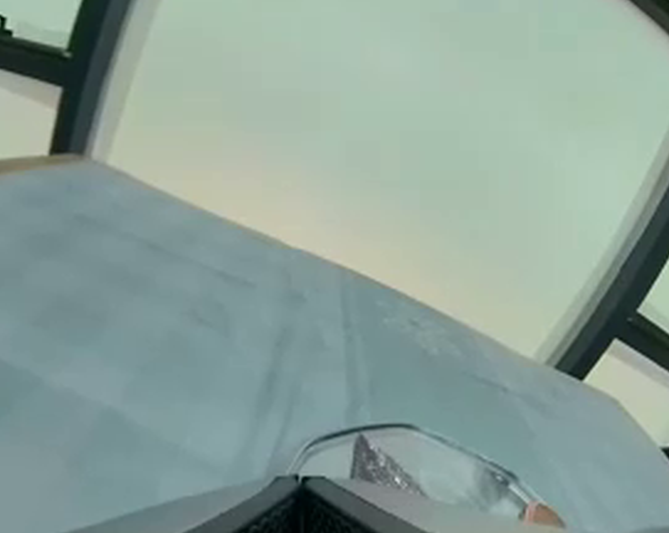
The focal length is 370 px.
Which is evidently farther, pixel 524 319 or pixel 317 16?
pixel 524 319

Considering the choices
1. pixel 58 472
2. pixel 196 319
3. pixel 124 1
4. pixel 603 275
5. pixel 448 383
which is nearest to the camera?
pixel 58 472

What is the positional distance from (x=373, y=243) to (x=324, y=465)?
84.8 centimetres

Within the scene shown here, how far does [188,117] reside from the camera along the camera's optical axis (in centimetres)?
97.4

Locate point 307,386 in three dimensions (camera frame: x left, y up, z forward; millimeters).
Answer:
(25, -112, 334)

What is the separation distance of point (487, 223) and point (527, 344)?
43.3 centimetres

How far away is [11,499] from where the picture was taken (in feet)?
0.415

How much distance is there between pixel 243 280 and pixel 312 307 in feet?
0.329

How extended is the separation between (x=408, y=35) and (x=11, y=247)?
3.239 ft

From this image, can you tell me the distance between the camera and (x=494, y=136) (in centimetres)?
96.5

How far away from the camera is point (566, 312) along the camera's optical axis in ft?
3.604

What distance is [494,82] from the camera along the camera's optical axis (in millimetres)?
924

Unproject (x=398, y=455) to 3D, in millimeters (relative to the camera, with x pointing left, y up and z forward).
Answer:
(-58, -163, 298)

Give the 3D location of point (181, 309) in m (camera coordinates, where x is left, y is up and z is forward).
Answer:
(0.155, -0.043, 0.354)

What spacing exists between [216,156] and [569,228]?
3.440 ft

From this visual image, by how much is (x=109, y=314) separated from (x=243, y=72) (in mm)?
861

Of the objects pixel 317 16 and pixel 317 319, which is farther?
pixel 317 16

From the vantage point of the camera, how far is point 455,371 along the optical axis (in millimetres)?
519

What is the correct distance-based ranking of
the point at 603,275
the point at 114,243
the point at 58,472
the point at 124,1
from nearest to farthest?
the point at 58,472 < the point at 114,243 < the point at 124,1 < the point at 603,275

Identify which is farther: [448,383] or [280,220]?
[280,220]

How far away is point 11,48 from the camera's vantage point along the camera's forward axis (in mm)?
856

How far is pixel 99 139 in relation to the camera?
99.2cm

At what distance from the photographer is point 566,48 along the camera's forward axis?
34.81 inches
